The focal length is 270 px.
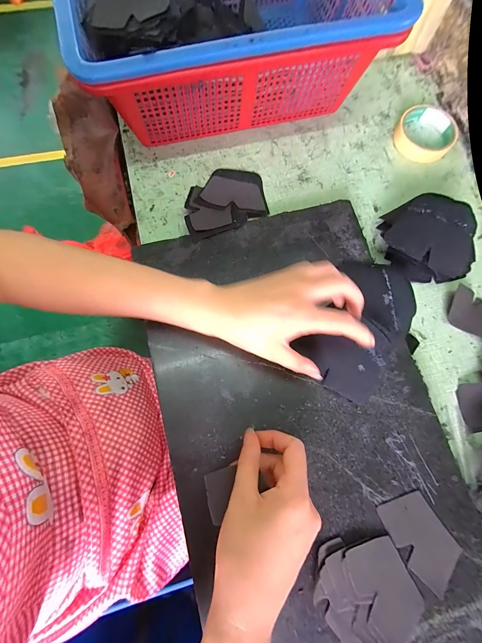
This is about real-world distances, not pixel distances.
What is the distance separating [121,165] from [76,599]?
570 mm

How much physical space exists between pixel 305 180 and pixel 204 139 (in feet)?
0.55

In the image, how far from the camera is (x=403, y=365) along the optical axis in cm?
31.6

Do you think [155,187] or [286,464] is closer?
[286,464]

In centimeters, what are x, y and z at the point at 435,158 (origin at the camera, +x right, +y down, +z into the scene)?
(30.4, -25.5, 42.2)

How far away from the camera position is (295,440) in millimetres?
239

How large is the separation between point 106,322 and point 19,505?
1012mm

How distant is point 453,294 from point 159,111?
45.6 cm

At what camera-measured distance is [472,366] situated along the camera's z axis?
0.35 m

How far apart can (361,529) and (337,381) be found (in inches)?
5.84

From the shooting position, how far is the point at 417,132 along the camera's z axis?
43.8 cm

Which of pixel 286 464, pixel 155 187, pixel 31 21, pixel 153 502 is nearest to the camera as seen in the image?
pixel 286 464

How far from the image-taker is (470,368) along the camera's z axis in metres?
0.34

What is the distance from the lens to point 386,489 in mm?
285

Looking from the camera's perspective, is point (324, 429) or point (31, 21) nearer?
point (324, 429)

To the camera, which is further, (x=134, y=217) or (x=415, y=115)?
(x=415, y=115)

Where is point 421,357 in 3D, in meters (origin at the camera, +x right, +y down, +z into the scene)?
(0.232, 0.047, 0.346)

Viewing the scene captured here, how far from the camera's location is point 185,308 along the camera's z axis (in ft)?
0.82

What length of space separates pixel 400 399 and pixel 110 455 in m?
0.35

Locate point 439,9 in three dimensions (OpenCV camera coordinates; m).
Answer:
(0.300, -0.471, 0.407)

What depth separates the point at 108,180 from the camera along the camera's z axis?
15.70 inches

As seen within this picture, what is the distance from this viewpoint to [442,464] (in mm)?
293

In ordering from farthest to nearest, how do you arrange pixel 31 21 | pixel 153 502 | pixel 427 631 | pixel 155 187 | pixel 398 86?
pixel 31 21, pixel 398 86, pixel 155 187, pixel 153 502, pixel 427 631
